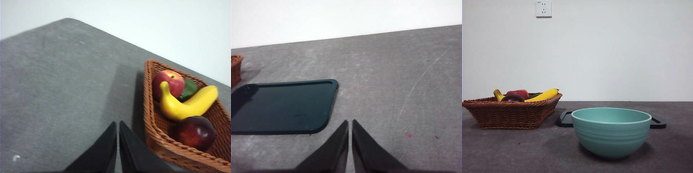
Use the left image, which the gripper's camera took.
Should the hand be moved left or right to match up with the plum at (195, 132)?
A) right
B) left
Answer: A
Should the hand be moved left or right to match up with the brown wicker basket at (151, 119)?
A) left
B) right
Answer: B
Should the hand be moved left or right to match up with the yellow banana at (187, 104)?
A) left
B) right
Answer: B
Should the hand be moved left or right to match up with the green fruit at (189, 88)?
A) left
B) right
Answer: B
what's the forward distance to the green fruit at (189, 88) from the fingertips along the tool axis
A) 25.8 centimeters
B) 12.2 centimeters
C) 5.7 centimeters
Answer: A
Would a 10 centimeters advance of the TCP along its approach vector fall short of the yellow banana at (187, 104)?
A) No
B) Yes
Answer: B
